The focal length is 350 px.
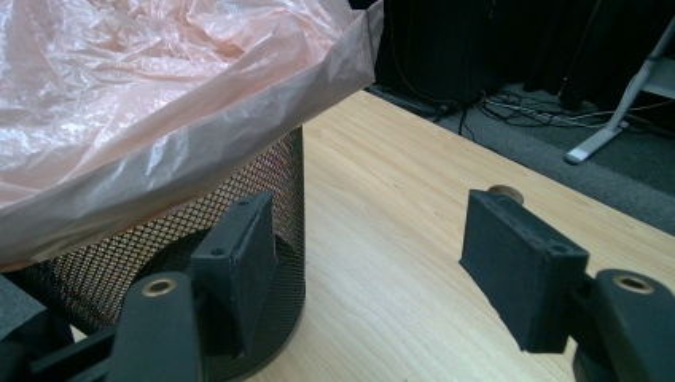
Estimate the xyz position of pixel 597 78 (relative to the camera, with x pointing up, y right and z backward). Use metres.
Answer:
(0.590, 1.373, -1.807)

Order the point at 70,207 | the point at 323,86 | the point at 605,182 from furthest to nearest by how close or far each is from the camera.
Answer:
1. the point at 605,182
2. the point at 323,86
3. the point at 70,207

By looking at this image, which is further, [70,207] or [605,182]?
[605,182]

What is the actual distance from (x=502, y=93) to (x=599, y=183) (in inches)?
32.22

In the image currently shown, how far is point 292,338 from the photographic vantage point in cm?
34.7

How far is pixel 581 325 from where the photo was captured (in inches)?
2.57

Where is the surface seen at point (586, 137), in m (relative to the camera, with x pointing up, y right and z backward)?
(0.268, 1.259, -1.731)

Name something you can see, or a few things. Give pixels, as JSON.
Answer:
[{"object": "bin", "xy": [159, 222]}]

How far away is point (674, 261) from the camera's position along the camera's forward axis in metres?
0.406

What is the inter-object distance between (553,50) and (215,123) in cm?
230.4

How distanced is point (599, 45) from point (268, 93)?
2.164 m

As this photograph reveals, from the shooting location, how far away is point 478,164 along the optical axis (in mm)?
546

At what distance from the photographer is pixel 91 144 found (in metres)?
0.101

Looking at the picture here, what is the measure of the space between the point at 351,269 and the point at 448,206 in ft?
0.563

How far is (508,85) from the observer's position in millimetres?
2096

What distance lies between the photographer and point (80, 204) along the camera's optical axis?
86mm

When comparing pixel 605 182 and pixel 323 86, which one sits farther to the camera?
pixel 605 182

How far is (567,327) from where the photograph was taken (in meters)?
0.070
